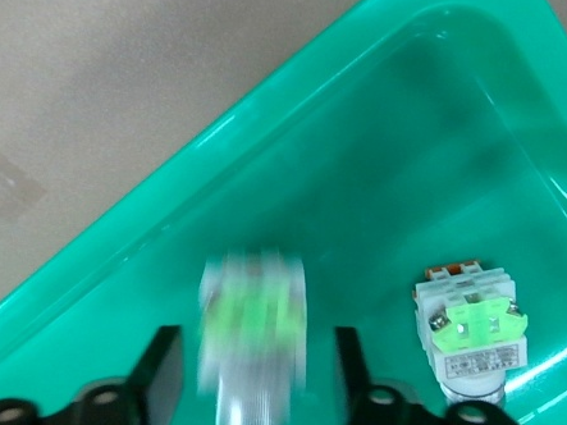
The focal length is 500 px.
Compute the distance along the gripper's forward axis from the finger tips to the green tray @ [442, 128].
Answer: That'd be 0.027 metres.
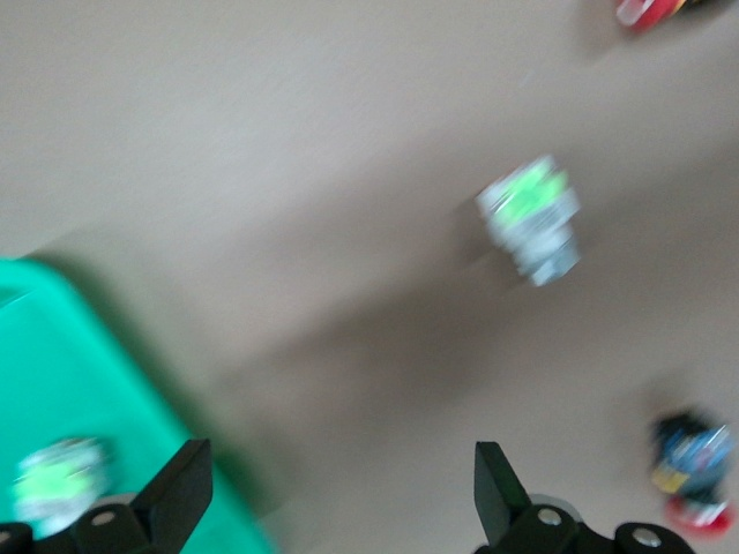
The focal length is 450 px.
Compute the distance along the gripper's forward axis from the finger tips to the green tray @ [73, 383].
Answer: That'd be 0.107 metres.
